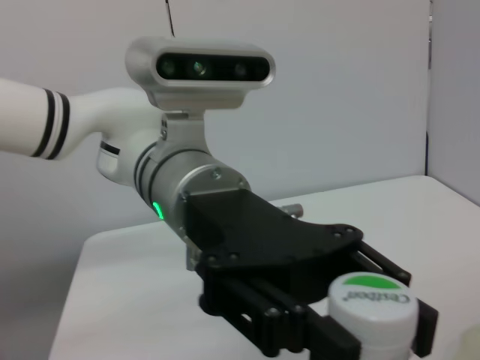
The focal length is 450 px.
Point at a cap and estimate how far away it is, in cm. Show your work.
Location: (373, 301)
Edge pixels: (331, 316), (418, 316)
Size in pixels = 418 - 331 = 87 px
Physical size: about 2.8 cm
Depth = focal length * physical size / size in pixels = 450 * 2.8 / 87 = 14.5 cm
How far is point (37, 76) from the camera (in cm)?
65.2
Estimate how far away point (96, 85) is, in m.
0.67
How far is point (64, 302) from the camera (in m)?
0.80
